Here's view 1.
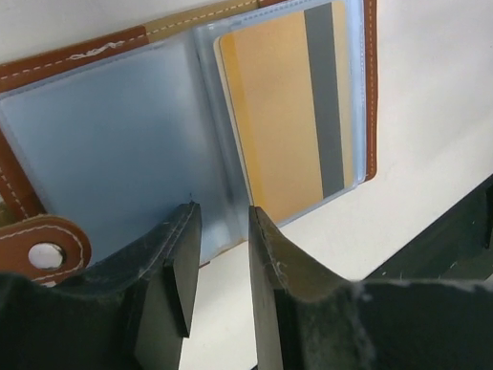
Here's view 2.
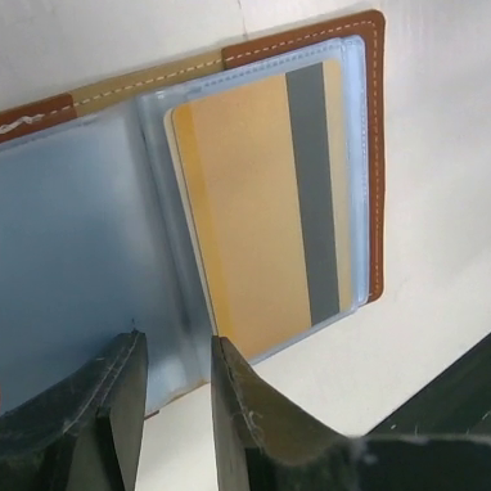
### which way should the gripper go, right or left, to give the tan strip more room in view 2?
Left

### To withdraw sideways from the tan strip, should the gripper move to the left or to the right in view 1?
Left

